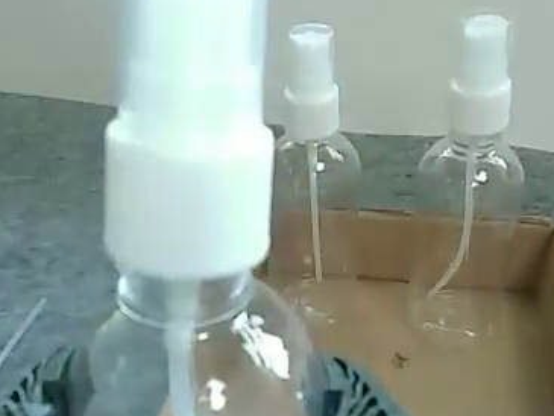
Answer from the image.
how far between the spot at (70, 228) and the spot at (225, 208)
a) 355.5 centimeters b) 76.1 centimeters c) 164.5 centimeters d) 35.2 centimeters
d

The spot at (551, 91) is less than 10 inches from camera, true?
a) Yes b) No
b

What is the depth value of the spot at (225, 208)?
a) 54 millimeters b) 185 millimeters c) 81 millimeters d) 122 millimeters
c

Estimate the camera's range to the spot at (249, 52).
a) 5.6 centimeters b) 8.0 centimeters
b

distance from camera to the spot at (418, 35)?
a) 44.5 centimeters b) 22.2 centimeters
a

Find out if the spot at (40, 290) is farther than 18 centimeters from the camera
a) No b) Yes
b

